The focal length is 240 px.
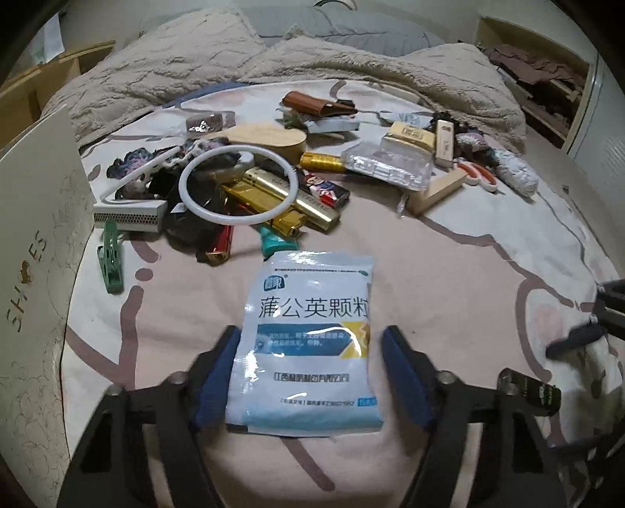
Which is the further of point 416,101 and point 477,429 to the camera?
point 416,101

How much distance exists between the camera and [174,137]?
9.37 inches

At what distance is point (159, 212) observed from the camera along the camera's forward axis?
140 mm

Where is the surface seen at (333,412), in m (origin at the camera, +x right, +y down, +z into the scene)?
(0.009, 0.059, 0.085)

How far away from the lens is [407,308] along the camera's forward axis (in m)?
0.125

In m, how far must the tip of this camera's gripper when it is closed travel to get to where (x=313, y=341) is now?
0.029

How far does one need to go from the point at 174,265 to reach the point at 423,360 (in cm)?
14.6

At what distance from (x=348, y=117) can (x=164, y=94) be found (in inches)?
15.29

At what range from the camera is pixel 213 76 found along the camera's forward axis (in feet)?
1.225

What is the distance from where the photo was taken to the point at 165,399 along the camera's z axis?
6.0 centimetres

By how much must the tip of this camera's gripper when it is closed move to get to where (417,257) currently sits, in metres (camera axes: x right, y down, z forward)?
(0.071, -0.042, 0.018)

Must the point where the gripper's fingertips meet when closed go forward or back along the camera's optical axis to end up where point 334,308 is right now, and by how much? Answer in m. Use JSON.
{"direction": "back", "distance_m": 0.019}

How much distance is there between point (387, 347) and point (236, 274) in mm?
91

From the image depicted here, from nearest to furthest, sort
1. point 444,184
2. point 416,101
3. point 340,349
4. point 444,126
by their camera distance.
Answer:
point 340,349, point 444,184, point 444,126, point 416,101

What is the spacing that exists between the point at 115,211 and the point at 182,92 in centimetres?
41.2

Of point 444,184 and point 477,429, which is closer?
point 477,429

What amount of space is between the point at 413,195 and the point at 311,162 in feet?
0.301

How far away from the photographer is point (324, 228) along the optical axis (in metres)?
0.157

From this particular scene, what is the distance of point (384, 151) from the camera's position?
7.64 inches

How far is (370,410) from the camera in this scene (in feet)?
0.278

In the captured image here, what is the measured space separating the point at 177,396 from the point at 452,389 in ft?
0.304

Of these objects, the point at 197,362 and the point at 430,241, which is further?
the point at 430,241

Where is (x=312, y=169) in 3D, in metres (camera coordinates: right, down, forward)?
(0.002, -0.088, 0.202)

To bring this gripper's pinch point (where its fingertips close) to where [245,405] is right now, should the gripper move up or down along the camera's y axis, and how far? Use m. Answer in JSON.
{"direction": "down", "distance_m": 0.023}

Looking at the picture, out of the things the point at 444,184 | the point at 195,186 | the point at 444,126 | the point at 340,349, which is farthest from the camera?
the point at 444,126

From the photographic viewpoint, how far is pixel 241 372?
97 millimetres

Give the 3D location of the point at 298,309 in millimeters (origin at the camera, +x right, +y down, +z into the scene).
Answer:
(-5, 19, 113)
